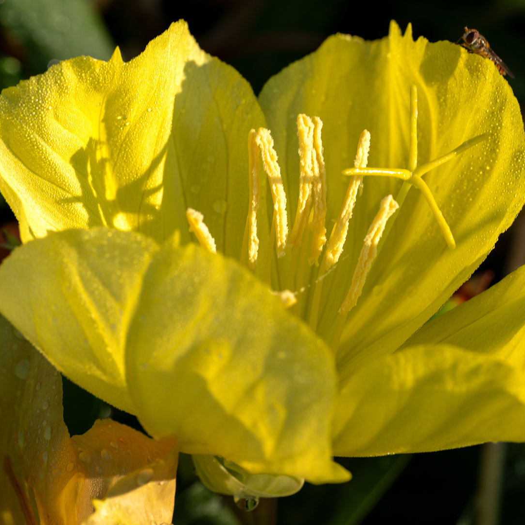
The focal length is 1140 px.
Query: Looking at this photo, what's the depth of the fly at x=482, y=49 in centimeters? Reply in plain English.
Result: Maybe 10.1 centimetres.
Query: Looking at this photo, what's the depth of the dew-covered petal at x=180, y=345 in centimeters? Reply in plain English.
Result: Maybe 7.4 centimetres.
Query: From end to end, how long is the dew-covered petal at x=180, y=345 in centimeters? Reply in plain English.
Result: Best guess, 2.6 centimetres.
